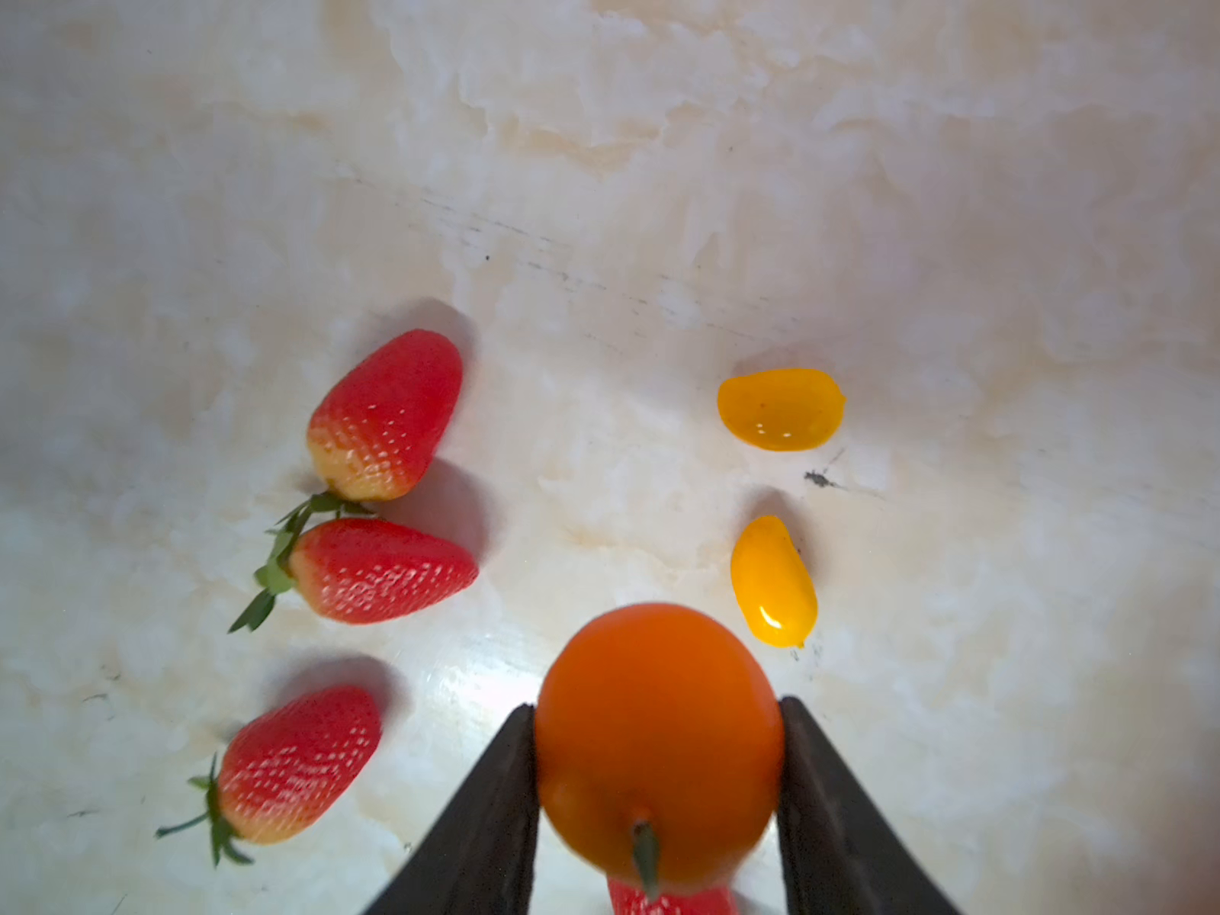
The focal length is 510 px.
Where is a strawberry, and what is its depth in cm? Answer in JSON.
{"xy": [298, 754], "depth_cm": 17.6}
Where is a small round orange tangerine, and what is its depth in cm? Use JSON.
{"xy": [659, 726], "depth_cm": 7.7}
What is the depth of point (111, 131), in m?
0.202
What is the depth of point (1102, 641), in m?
0.171
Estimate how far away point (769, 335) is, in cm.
17.9
